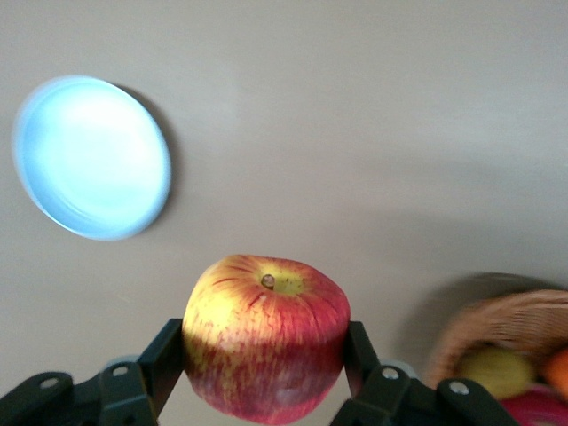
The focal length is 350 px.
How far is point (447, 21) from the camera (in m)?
0.38
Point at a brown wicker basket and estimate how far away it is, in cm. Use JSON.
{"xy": [527, 323], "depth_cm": 39.8}
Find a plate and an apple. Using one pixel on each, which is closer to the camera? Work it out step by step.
Plate: at (91, 155), depth ≈ 44.4 cm
Apple: at (264, 326), depth ≈ 12.5 cm
Compare the depths: 12.5 < 44.4
Answer: apple
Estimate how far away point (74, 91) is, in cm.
41.9
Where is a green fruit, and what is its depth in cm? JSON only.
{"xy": [501, 370], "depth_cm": 40.1}
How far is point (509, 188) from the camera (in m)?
0.41
